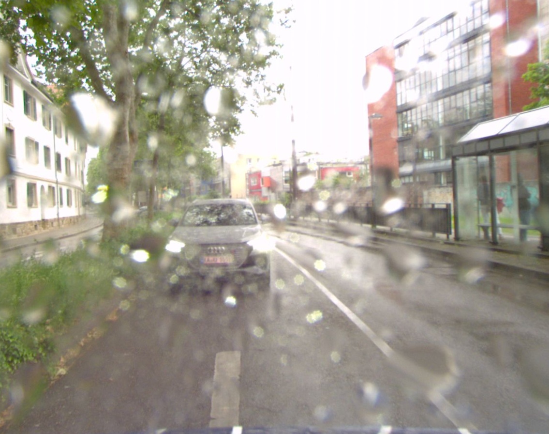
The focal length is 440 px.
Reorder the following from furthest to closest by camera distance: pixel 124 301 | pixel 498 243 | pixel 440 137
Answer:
pixel 440 137 → pixel 498 243 → pixel 124 301

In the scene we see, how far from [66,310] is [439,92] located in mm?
41915

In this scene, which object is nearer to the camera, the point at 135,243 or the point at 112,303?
the point at 112,303

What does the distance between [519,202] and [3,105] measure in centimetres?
2484

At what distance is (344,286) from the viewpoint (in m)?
8.57

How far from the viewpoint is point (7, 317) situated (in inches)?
184

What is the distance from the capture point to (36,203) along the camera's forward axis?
28.9 metres

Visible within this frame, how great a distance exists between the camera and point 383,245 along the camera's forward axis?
15.2m

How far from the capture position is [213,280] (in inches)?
280

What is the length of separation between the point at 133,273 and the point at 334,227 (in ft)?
49.5

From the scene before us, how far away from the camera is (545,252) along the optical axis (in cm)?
952

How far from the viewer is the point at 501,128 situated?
11.4 meters

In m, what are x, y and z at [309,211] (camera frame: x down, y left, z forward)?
(-0.35, -1.90, 26.14)

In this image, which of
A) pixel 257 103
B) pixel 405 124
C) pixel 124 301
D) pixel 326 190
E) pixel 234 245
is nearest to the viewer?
pixel 124 301

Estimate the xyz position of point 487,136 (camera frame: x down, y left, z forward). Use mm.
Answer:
(-1998, -5186, 11325)

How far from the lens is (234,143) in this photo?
21082mm

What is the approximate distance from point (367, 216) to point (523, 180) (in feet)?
24.3

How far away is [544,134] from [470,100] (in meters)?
32.2

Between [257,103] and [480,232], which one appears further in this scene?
[257,103]

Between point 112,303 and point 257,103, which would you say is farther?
point 257,103

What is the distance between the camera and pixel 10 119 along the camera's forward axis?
23.9 metres

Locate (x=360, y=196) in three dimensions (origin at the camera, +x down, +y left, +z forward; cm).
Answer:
(-185, -765, 4110)

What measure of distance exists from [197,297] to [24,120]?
25230 mm
